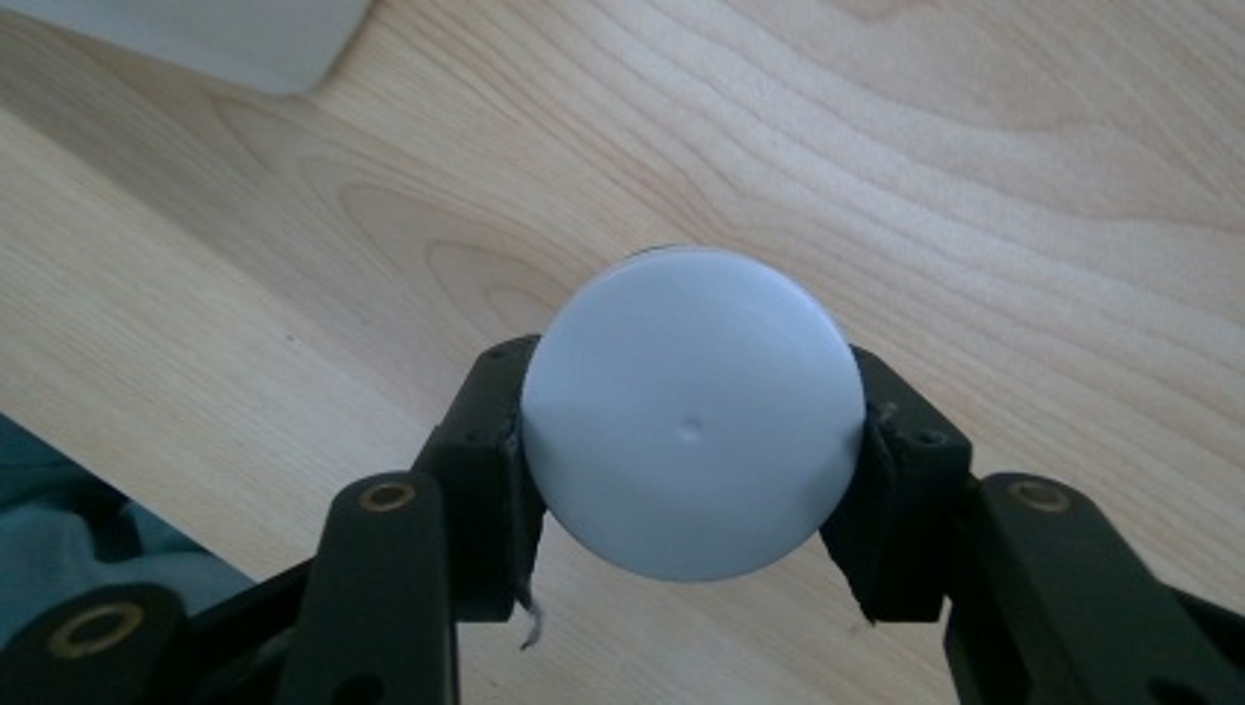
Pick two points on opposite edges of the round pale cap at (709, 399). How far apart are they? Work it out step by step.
True span ~ 4.5 cm
Opposite edges: (574, 536), (812, 297)
Span in pixels = sqrt((812 - 574)**2 + (536 - 297)**2) = 337 px
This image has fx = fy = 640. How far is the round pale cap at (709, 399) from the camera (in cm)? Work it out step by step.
Distance from the camera = focal length * true span / span in pixels = 640 * 4.5 / 337 = 8.5 cm
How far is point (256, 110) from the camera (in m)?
0.182
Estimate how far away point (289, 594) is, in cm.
6.8
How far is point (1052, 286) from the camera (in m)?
0.170
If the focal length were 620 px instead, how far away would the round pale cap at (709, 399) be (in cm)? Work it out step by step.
Distance from the camera = focal length * true span / span in pixels = 620 * 4.5 / 337 = 8.3 cm
